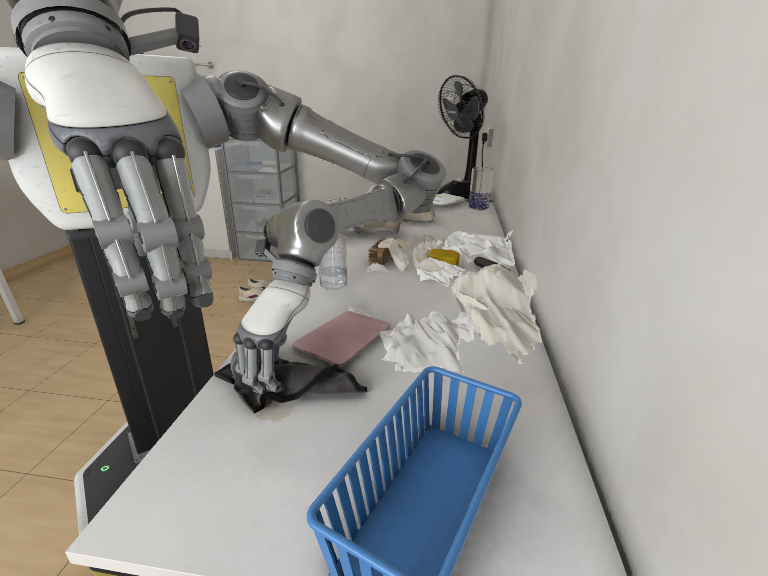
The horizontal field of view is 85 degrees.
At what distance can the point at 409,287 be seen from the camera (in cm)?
96.2

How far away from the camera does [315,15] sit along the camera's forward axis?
2763 millimetres

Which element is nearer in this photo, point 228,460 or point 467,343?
point 228,460

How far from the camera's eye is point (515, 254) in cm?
115.1

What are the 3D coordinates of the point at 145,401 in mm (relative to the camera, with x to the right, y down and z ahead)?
(-630, 300, 1102)

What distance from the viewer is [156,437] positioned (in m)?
1.158

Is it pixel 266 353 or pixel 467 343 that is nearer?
pixel 266 353

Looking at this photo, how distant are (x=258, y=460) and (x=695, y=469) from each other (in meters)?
0.442

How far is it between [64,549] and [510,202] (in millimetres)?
1650

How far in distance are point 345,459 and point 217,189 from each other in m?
2.810

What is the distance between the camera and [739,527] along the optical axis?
27.3 centimetres

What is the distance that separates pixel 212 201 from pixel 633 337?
118.52 inches

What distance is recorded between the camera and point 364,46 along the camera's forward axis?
110.17 inches

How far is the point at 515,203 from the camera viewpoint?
1215 mm

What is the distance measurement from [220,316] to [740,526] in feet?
7.932

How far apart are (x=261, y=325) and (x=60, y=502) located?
4.273ft

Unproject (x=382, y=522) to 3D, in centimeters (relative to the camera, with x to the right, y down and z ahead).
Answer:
(-0.2, 24.5, 43.6)

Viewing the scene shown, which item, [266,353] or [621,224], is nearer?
[621,224]

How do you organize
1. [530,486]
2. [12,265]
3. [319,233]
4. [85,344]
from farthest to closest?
1. [12,265]
2. [85,344]
3. [319,233]
4. [530,486]

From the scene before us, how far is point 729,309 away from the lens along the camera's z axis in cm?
29.8

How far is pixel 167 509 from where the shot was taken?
0.448 m

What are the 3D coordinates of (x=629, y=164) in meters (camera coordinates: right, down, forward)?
(0.282, -0.142, 0.480)

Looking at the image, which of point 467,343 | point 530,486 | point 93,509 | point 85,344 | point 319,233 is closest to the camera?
point 530,486
